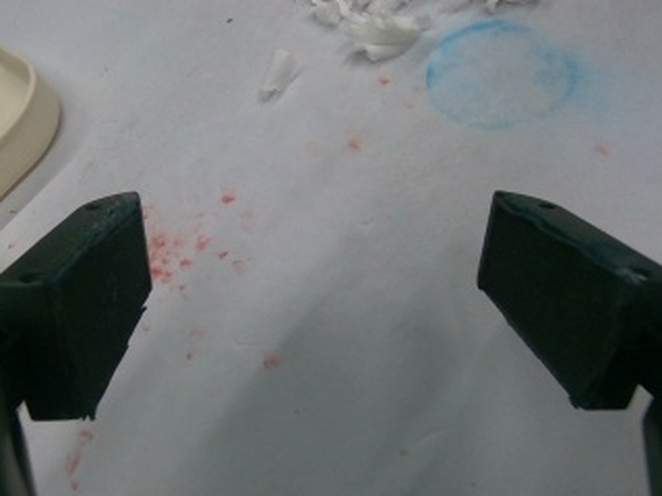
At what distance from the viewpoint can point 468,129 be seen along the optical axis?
5.67 inches

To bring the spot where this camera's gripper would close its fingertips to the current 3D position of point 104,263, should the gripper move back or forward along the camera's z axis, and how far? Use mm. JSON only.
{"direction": "back", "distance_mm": 26}

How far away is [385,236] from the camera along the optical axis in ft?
0.433

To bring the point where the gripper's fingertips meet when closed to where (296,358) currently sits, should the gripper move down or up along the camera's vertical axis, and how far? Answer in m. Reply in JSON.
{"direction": "down", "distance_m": 0.034}

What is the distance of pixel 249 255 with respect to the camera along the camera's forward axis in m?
0.137

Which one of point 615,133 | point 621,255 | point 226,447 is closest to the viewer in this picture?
point 621,255

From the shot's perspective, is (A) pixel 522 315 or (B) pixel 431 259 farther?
(B) pixel 431 259

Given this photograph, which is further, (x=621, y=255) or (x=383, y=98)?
(x=383, y=98)

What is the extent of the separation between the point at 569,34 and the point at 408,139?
0.212ft

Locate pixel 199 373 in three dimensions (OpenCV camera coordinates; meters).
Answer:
(-0.037, 0.035, 0.123)

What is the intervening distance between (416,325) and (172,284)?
7.5 cm

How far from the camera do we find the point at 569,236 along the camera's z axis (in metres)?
0.078

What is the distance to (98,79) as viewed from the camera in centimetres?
19.6

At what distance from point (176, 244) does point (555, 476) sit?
0.391 feet

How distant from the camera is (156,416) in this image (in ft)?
0.390

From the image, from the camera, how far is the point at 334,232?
0.136 meters

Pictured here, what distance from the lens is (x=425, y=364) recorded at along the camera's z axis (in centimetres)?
11.4

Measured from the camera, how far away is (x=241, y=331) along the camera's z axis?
0.126m

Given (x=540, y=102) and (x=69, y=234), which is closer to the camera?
(x=69, y=234)

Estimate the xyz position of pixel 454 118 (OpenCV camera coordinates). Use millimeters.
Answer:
(39, -41, 147)

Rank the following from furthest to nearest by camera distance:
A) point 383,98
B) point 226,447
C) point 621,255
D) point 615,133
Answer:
point 383,98
point 615,133
point 226,447
point 621,255

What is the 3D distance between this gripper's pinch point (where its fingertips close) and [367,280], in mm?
28

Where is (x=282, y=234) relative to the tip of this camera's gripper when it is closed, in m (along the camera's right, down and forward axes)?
(-0.010, 0.000, 0.031)

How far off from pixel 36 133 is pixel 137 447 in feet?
0.434

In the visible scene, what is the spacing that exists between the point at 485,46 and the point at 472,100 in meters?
0.025

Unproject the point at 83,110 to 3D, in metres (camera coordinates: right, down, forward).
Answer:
(-0.109, -0.060, 0.187)
